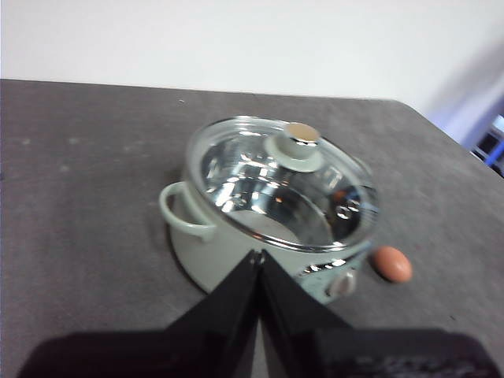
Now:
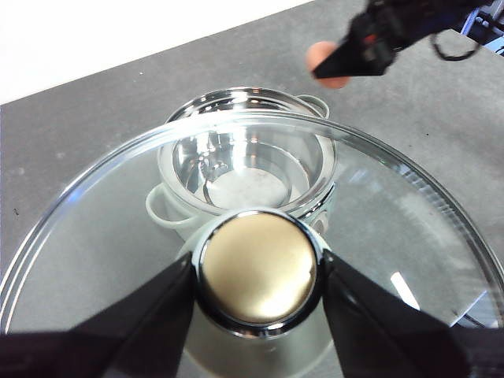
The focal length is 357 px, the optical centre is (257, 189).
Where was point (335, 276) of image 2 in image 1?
on the gripper
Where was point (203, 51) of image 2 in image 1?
[245, 102]
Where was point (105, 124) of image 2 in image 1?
[130, 129]
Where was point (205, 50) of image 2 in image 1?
[247, 102]
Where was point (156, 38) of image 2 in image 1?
[205, 77]
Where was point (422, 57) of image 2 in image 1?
[449, 171]
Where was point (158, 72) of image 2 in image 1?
[198, 105]
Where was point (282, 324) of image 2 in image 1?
moved
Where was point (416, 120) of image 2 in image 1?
[442, 224]
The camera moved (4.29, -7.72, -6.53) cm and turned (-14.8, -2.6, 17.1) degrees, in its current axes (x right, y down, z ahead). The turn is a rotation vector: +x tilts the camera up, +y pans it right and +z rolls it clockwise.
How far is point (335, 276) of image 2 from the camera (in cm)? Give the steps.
Same point in image 1: it moves with the camera, so can't triangulate
Estimated depth ≈ 10.7 cm
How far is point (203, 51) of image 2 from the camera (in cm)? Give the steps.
Same point in image 1: (245, 102)
Lens distortion: small
Corrected for the turn = (245, 102) rotated by (14.8, 2.6, -17.1) degrees = (218, 3)
Parallax in y = 3 - 51 = -48 px
Pixels from centre = 3 - 189 = -186 px
Depth = (focal length * move down - pixels from centre * move ahead) / parallax = (357 * (-7.72) - (-186) * (-6.53)) / (-48) = (-2756.04 - 1214.58) / (-48) = -3970.62 / (-48) = 82.7 cm
